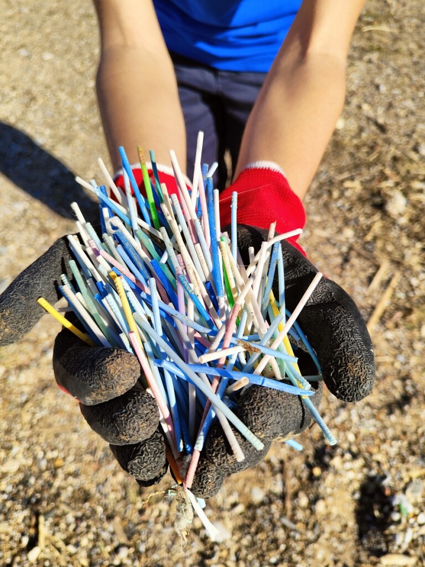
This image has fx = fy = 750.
what depth is the blue plastic stick at [238, 376] at
In cm, please. Approx. 37.3 cm.
What's the straight distance from the glove finger at [325, 322] over to the black work glove at [332, 356]? In cm, please. Approx. 2.1 cm.
If you measured straight from pixel [309, 333] to the bundle of plastic sticks at [186, 307] with a ruler, what would you get? In cm, please. Approx. 6.8 cm.
Camera-to-bundle of plastic sticks range? In cm, please. Approx. 40.4 cm.
From this vantage point, how far off is the glove finger at [325, 322]? In cm, please. Approx. 39.5 cm.
Along the viewing direction, how far away is the black work glove at [332, 356]? In cm, please. Approx. 38.4 cm.
i need the depth for pixel [343, 310]
In cm, please. Approx. 39.8 cm.
